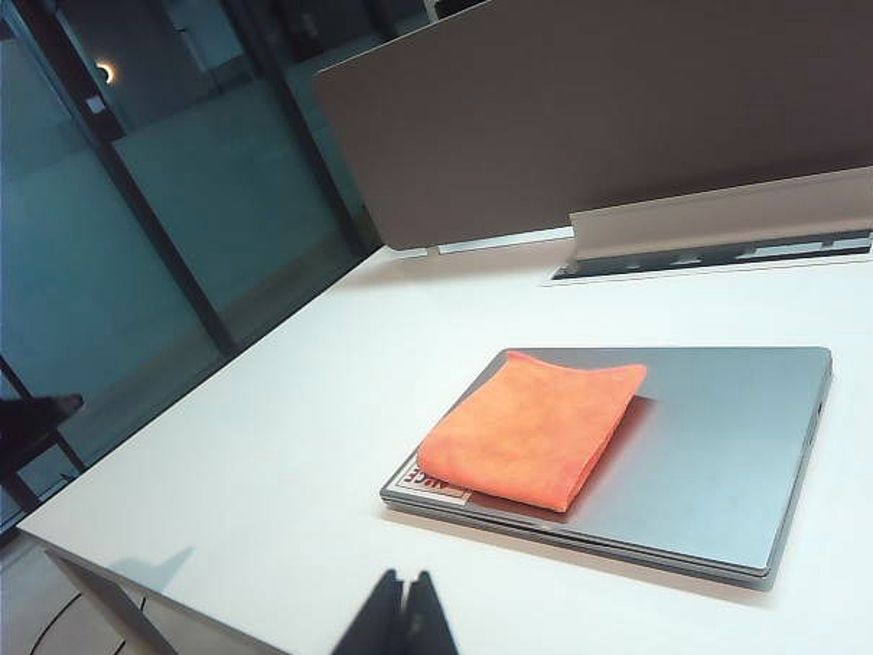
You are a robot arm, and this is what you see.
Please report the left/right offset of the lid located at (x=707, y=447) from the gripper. right by 174mm
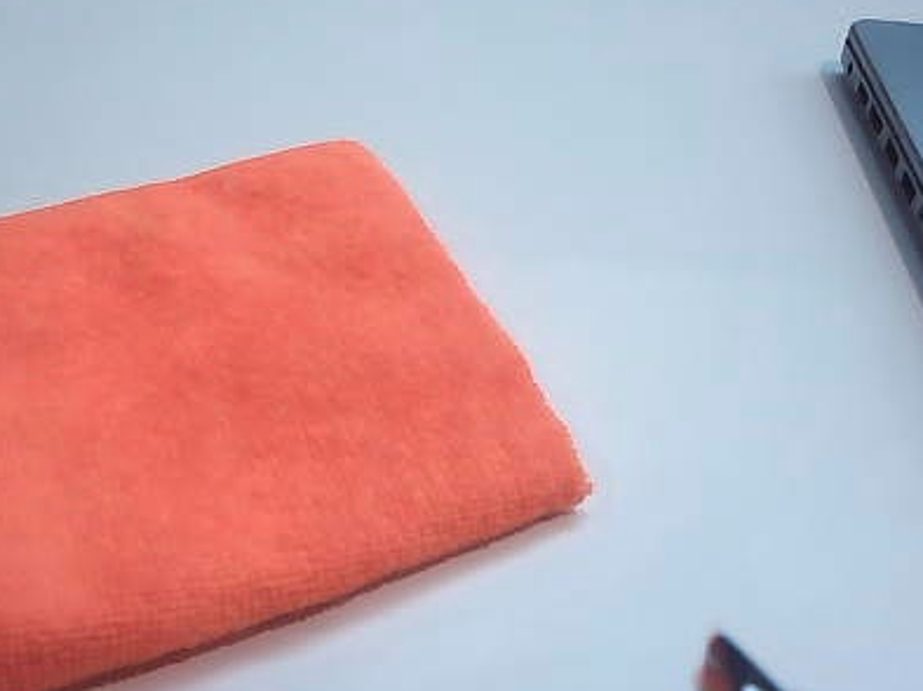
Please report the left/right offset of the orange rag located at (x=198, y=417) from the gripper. left by 37mm
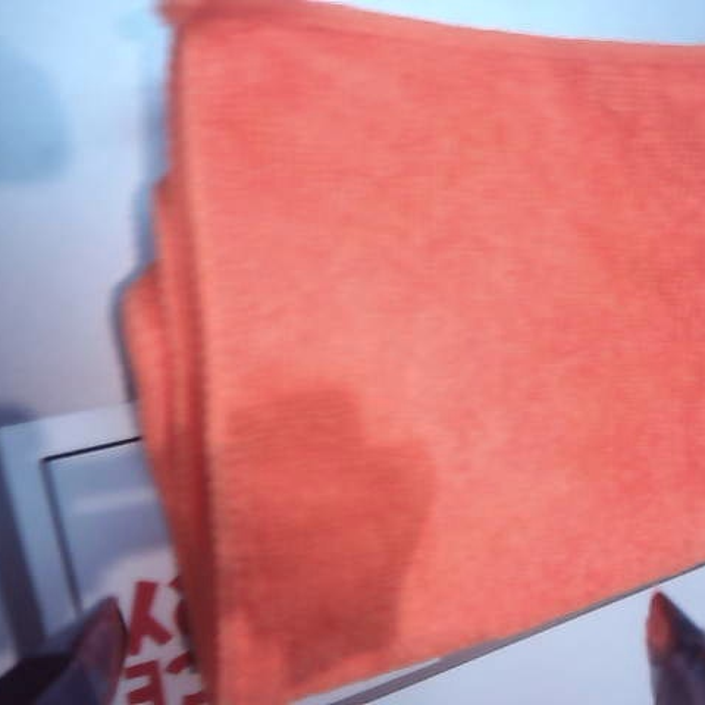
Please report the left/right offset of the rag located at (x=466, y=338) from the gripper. right by 13mm
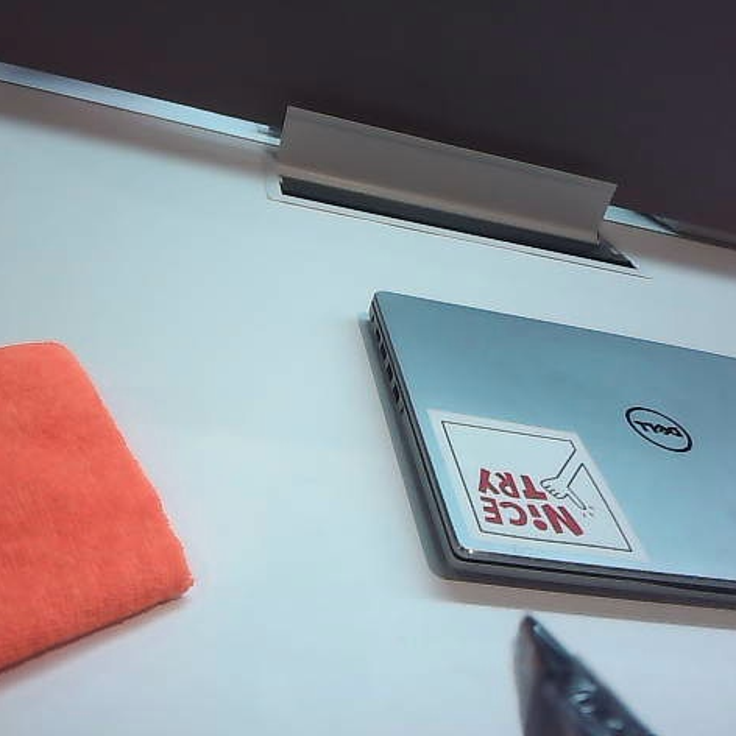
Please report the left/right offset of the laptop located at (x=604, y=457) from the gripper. right by 170mm
